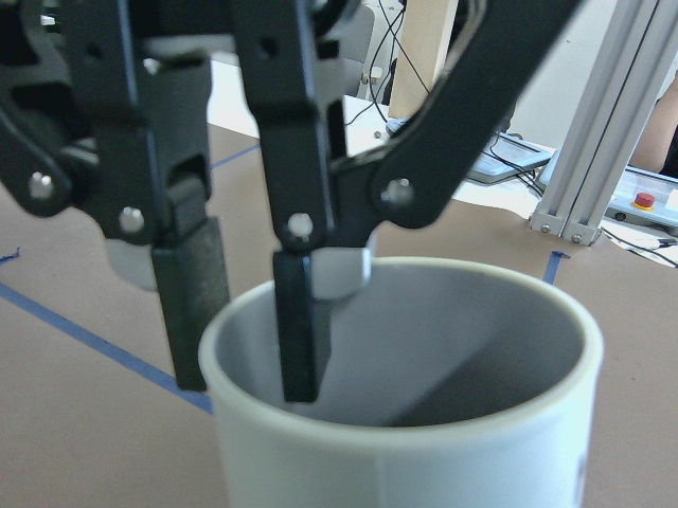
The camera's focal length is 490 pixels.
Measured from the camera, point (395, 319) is 15 cm away.
